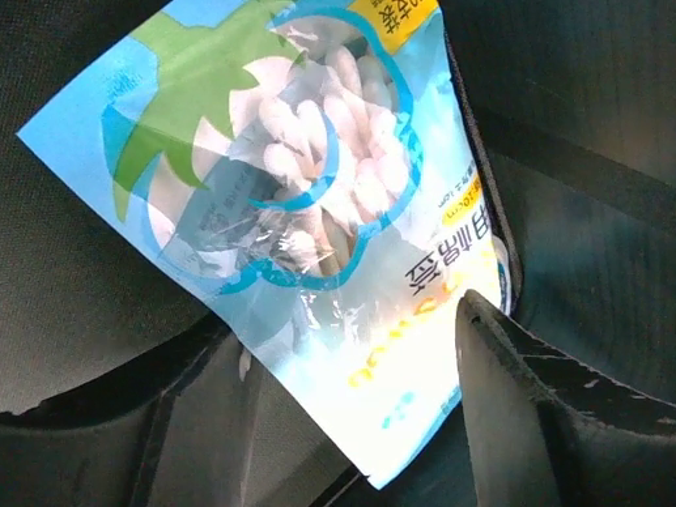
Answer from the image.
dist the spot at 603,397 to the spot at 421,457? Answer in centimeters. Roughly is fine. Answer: approx. 15 cm
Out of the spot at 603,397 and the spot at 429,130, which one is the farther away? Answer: the spot at 429,130
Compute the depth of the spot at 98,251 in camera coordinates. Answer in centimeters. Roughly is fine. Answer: approx. 12 cm
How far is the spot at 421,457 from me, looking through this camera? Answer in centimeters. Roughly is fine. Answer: approx. 21 cm
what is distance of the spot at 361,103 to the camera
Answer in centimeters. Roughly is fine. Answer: approx. 11 cm
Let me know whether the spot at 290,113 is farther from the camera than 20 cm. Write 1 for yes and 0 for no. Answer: 0
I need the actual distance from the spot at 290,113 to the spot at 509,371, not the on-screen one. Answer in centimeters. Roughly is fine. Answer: approx. 6 cm
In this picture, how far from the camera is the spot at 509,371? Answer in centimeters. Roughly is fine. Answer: approx. 9 cm
